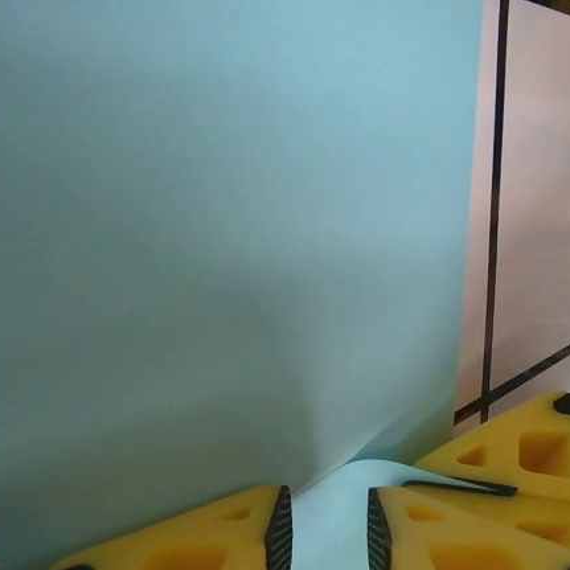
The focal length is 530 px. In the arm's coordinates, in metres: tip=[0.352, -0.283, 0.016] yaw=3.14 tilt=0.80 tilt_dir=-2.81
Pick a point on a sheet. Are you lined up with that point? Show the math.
Sheet: pixel (191, 237)
Going straight down, the gripper lands at: (302, 493)
Error right in the image ≈ -0.021 m
Error up in the image ≈ 0.049 m
Image right, in the arm's axes = (cos(yaw), sin(yaw)) = (cos(3.14), sin(3.14)) = (-1.000, 0.002)
Image up, in the arm's axes = (-sin(yaw), cos(yaw)) = (-0.002, -1.000)
Move = error right × image right + error up × image up = -0.021 × (-1.000, 0.002) + 0.049 × (-0.002, -1.000) = (0.021, -0.049) m
New position = tip + move = (0.352, -0.283) + (0.021, -0.049) = (0.373, -0.332) m
Distance to move = √(0.021² + (-0.049)²) = 0.053 m
Lined up (within 0.02 m)? 0.053 ≥ 0.02, so no
